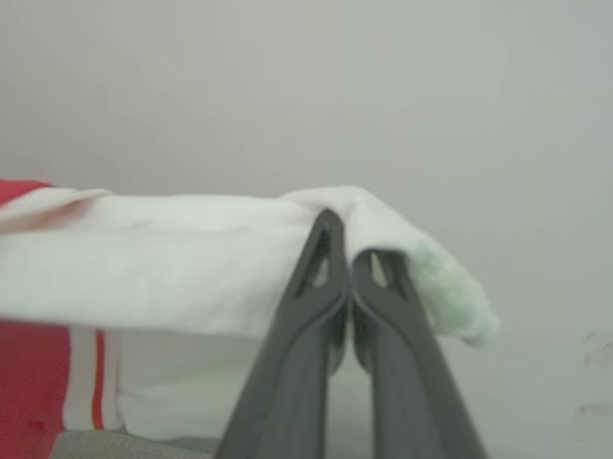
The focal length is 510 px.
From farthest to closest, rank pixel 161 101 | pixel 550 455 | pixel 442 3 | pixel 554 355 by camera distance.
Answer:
pixel 550 455 > pixel 554 355 > pixel 161 101 > pixel 442 3

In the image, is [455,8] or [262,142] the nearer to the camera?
[455,8]

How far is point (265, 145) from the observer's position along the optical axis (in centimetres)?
39.2

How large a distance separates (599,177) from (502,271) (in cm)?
11.3

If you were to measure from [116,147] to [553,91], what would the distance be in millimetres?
337

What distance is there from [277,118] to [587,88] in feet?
0.754

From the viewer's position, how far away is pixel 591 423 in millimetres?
527

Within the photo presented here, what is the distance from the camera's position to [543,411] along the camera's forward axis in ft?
1.720

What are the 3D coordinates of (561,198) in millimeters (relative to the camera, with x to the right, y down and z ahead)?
(206, -25, 391)

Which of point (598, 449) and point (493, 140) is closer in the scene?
point (493, 140)

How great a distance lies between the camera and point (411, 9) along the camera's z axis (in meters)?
0.327

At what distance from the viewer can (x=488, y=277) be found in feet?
1.442

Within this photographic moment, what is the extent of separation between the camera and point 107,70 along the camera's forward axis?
37.2cm

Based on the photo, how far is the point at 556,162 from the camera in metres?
0.375

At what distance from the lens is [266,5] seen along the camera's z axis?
0.336 m

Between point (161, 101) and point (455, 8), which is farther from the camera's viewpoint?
point (161, 101)

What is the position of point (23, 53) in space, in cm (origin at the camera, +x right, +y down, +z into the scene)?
(-20.9, -13.0, 37.2)

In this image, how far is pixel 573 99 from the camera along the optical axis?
0.347 meters

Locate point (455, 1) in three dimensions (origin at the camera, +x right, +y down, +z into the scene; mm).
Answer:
(100, -154, 321)

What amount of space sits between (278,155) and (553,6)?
22.5cm

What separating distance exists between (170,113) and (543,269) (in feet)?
1.110

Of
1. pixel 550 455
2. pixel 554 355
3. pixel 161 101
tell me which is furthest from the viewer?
pixel 550 455

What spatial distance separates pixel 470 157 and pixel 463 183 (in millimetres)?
23
